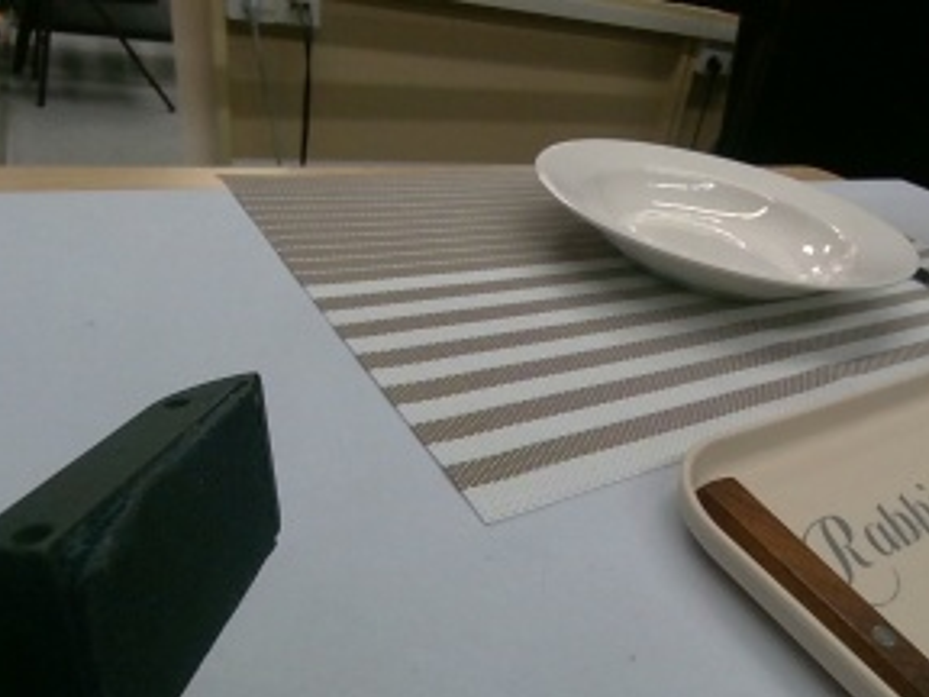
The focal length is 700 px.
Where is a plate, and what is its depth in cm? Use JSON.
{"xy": [743, 233], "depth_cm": 44.3}
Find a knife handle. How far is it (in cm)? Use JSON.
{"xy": [743, 517], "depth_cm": 19.7}
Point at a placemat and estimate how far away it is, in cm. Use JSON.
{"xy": [556, 366], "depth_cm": 27.8}
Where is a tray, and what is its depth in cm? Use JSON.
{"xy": [849, 466], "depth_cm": 25.0}
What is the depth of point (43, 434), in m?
0.197
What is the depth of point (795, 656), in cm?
17.7
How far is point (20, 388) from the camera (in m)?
0.211
